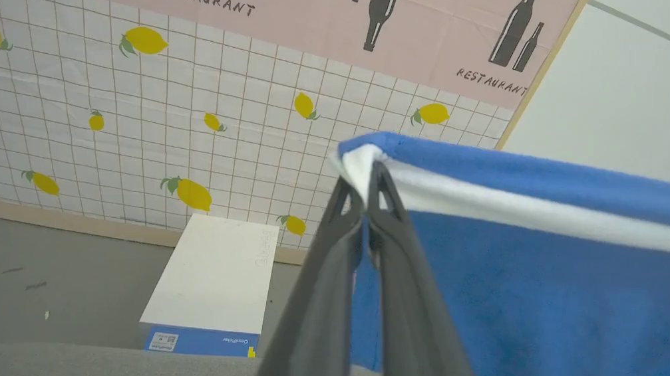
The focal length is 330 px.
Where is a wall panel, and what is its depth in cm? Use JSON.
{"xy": [127, 121], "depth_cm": 66.0}
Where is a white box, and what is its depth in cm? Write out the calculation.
Location: (213, 274)
Edge pixels: (159, 279), (267, 297)
Apparent span = sqrt((267 - 159)**2 + (297 - 279)**2) = 109 px
Physical span ~ 21.6 cm
Distance from the camera = focal length * physical span / apparent span = 330 * 21.6 / 109 = 65.4 cm
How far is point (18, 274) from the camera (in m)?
0.687
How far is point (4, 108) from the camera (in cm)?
62.4
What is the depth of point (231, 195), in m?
0.783
